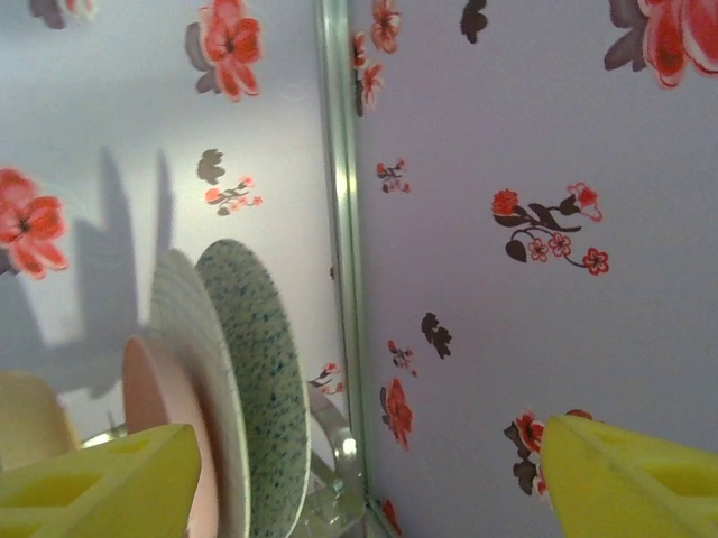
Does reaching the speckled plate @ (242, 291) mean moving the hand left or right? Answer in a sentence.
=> In the photo, the speckled plate @ (242, 291) is found to the left of the gripper.
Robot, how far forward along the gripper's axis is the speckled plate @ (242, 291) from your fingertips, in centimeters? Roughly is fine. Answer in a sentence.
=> Along the gripper's pointing direction, the speckled plate @ (242, 291) lies ahead of the fingertips by 24 cm.
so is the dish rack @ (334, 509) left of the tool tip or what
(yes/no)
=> yes
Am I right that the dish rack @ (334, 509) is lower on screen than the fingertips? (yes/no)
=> Yes.
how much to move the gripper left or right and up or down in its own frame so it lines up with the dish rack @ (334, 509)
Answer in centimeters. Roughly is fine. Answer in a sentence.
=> To line the gripper up with the dish rack @ (334, 509) in its own frame, it should move 2 cm to the left and 25 cm down.
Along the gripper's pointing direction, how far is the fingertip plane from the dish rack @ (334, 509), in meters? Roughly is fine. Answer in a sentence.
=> The forward distance from the fingertips along the tool axis to the dish rack @ (334, 509) is 0.17 m.
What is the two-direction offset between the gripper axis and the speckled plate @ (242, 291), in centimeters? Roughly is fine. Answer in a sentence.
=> The in-plane displacement from the gripper axis to the speckled plate @ (242, 291) amounts to 10 cm to the left and 9 cm down.
